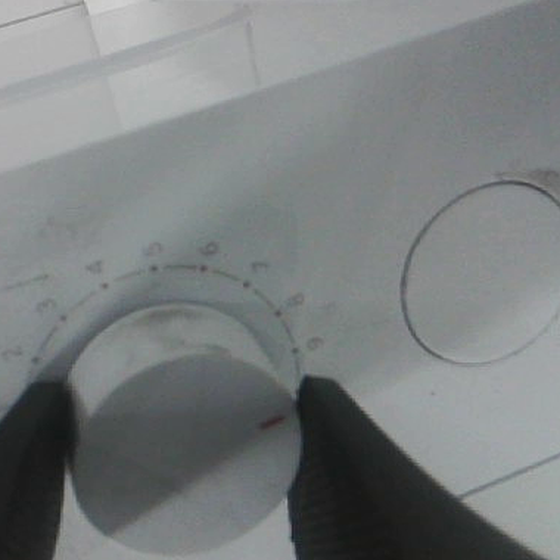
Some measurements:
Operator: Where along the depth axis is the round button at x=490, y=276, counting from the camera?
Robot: Depth: 13 centimeters.
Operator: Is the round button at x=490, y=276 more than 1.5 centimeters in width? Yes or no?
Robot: yes
